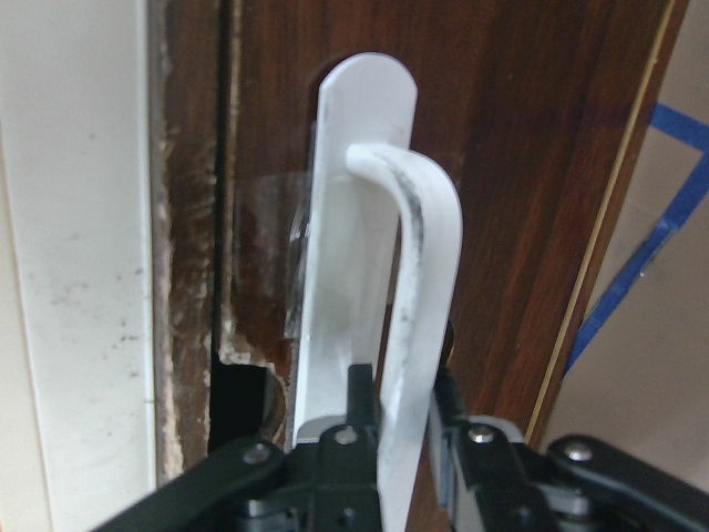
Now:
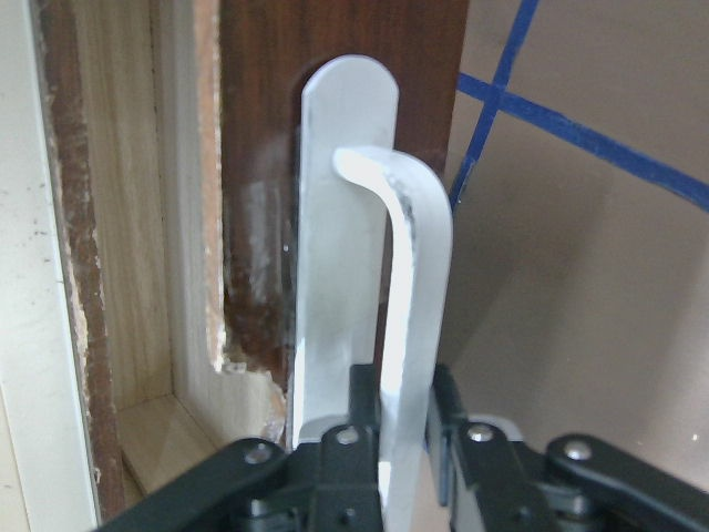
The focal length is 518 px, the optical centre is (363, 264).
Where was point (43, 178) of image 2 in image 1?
[141, 262]
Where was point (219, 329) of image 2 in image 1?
moved
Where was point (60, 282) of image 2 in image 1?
[149, 403]
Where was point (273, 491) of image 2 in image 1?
on the gripper
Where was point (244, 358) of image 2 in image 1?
moved
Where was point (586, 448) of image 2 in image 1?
on the gripper
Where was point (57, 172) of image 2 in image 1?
[164, 256]
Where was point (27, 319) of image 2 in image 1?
[99, 455]
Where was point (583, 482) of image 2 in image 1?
on the gripper
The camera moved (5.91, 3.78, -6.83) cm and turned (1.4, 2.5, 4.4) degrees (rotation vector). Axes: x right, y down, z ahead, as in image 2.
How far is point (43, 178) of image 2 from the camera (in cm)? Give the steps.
In image 1: (141, 262)
Lens distortion: small
With the camera's turn undone = (141, 262) rotated by (-1.4, -2.5, -4.4) degrees = (115, 293)
Parallax in y = 293 - 178 = 115 px
Pixels from centre = 293 - 264 = 29 px
Depth = (focal length * move down - pixels from centre * move ahead) / parallax = (518 * 3.78 - 29 * (-6.83)) / 115 = (1958.04 - (-198.07)) / 115 = 2156.11 / 115 = 18.7 cm
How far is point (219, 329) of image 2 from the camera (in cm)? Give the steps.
In image 1: it moved, so can't triangulate
Depth ≈ 14.1 cm
